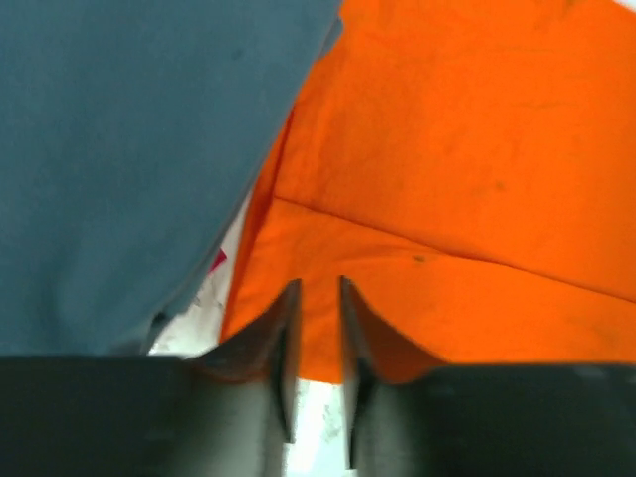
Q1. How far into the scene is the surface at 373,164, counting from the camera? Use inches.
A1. 10 inches.

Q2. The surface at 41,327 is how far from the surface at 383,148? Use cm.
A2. 21 centimetres.

